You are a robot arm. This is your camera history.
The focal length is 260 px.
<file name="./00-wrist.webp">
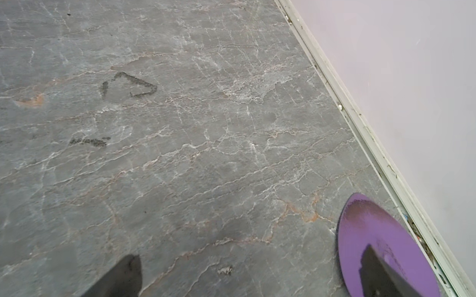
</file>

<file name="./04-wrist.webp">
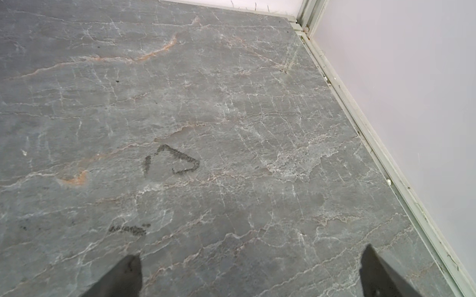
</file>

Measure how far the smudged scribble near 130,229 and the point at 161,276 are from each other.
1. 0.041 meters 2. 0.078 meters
1
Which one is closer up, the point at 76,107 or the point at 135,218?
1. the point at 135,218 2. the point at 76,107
1
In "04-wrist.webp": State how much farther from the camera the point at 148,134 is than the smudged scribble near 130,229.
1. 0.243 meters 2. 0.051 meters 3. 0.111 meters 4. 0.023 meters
2
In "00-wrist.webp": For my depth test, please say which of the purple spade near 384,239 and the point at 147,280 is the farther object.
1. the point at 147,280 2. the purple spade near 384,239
2
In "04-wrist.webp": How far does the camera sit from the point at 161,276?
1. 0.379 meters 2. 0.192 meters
2
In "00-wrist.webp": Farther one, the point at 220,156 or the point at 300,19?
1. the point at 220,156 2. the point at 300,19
2
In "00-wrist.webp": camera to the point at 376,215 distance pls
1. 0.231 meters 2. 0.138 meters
1
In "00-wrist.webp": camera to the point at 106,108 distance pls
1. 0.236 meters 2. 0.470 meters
1
